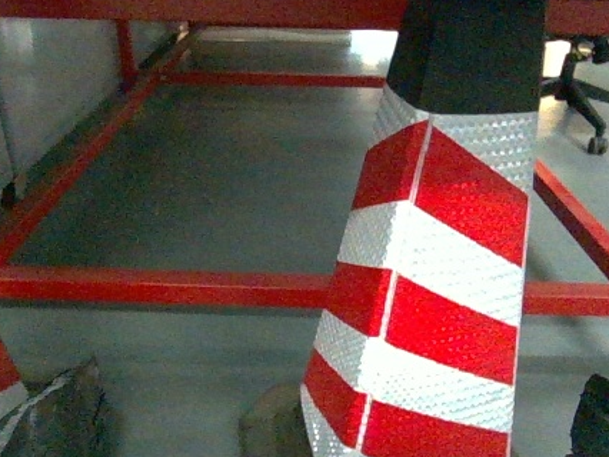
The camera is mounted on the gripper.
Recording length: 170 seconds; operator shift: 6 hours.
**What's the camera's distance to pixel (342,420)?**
Approx. 22.8 inches

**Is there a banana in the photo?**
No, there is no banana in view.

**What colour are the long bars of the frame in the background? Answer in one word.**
Red

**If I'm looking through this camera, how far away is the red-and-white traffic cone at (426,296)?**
Approx. 20.2 inches

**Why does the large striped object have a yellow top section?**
Its top section is actually black, not yellow.

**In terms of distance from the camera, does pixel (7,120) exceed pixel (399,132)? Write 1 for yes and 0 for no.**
1

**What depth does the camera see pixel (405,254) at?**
Approx. 19.6 inches

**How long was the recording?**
The recording was 170 seconds long.

